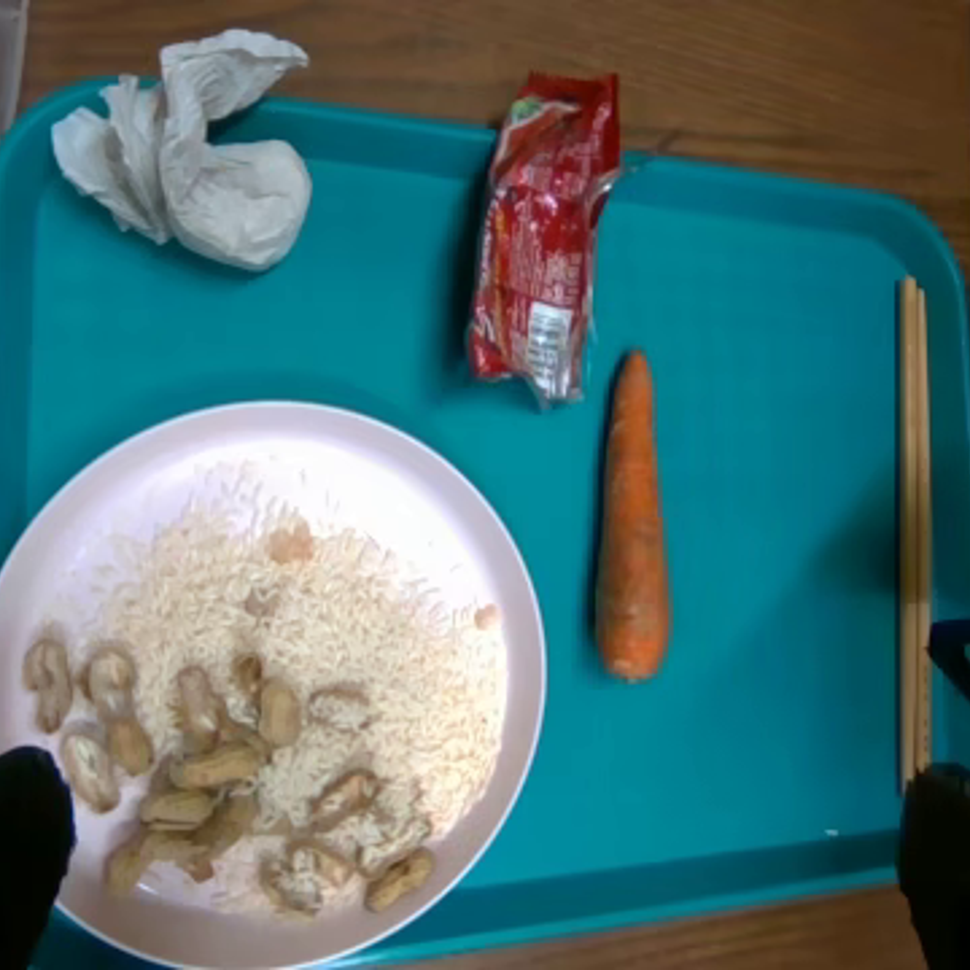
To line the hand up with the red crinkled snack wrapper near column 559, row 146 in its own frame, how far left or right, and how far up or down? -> Right: 2.8 centimeters; up: 4.2 centimeters.
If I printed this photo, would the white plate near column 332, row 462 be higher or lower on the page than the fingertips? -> Higher.
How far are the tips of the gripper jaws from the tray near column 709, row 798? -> Roughly 29.7 centimeters.
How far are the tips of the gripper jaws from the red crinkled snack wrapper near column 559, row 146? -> Roughly 29.3 centimeters.
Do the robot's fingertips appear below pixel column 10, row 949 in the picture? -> No.
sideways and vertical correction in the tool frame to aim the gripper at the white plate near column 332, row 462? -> Left: 5.4 centimeters; down: 5.6 centimeters.
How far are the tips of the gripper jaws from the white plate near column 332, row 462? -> Roughly 22.5 centimeters.
